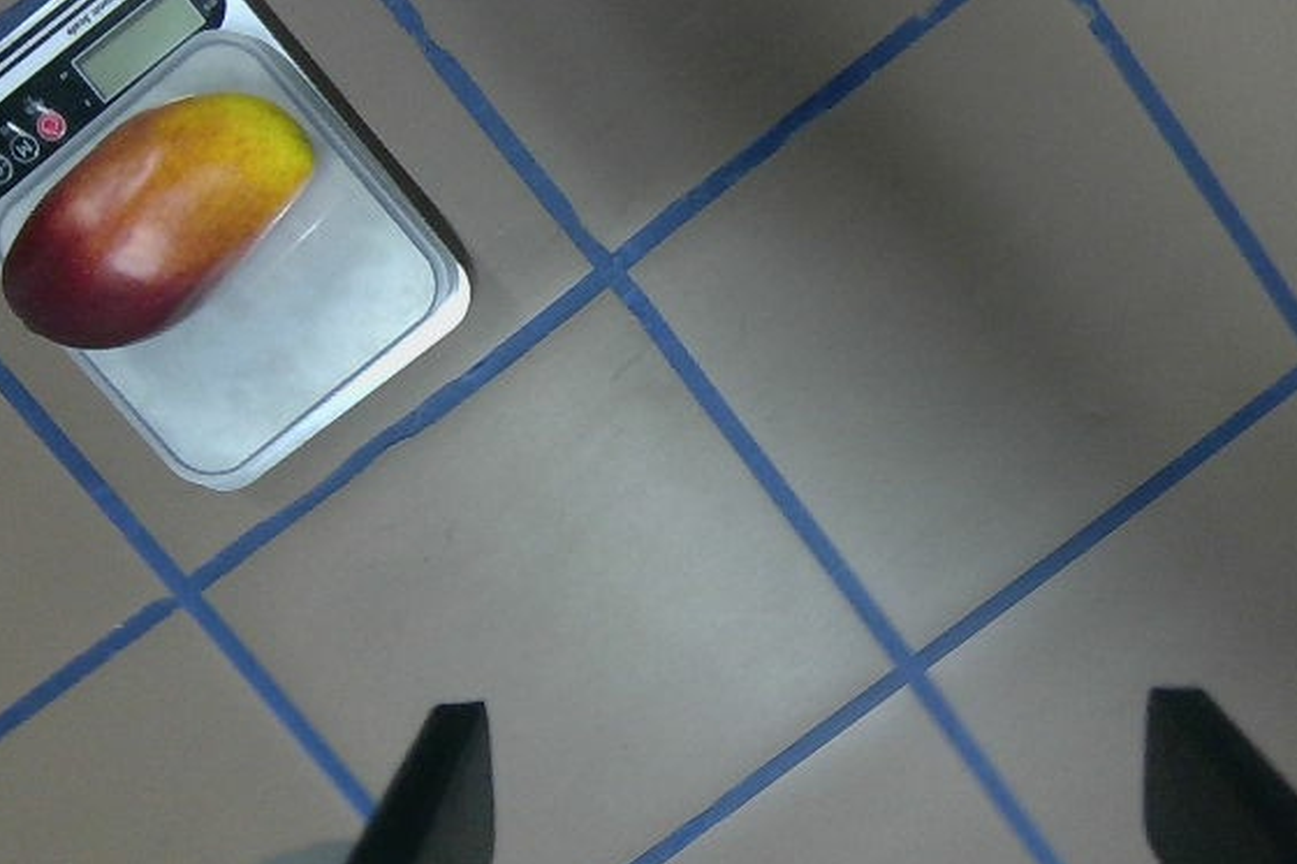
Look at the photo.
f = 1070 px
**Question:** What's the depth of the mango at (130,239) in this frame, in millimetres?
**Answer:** 383 mm

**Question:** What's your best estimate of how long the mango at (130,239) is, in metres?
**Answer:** 0.118 m

